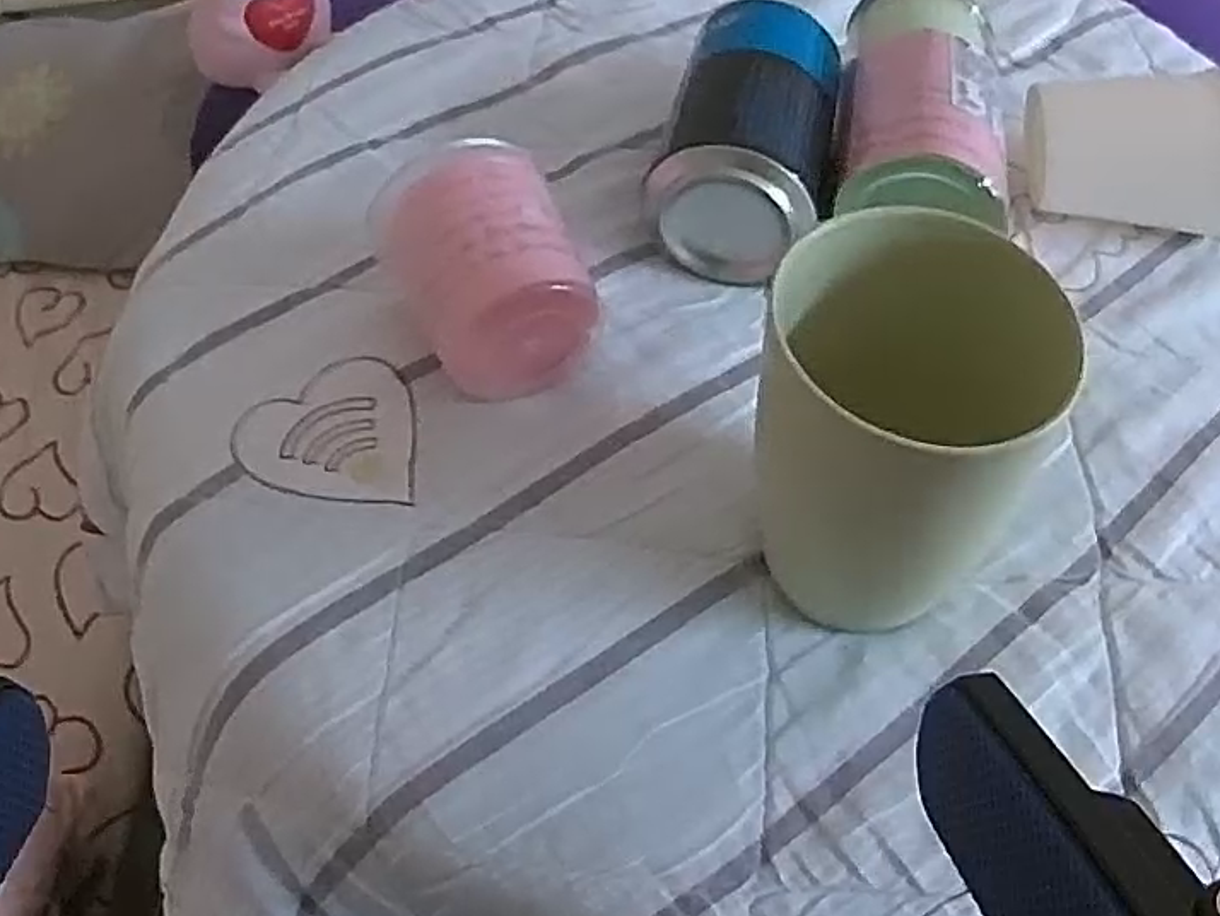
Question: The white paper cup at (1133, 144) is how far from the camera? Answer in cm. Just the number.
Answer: 34.2

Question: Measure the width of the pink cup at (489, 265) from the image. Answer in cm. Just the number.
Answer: 5.9

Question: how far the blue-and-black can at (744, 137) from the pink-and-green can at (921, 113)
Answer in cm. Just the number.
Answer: 6.7

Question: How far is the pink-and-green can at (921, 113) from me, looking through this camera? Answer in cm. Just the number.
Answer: 34.1

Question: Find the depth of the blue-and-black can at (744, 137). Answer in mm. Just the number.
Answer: 346

